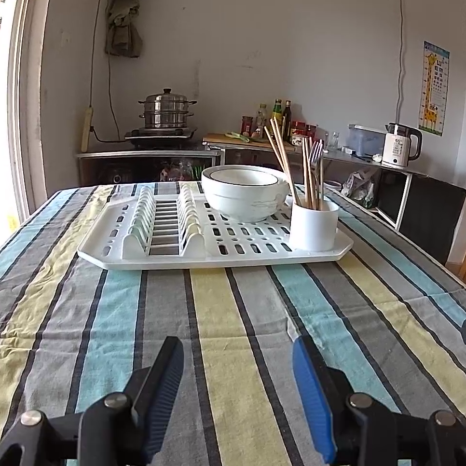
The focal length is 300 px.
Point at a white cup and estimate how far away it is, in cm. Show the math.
Position in the image: (314, 227)
Opposite edges: (290, 223), (336, 228)
Apparent size = sqrt((336 - 290)^2 + (228 - 223)^2) = 46 px
Real size: about 6.5 cm
Depth = focal length * real size / apparent size = 300 * 6.5 / 46 = 42.4 cm
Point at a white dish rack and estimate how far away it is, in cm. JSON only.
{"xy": [231, 245], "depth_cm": 41.6}
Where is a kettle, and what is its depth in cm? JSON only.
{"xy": [397, 147], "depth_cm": 127.7}
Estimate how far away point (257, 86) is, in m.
1.540
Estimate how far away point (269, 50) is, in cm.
142.9
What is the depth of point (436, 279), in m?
0.390
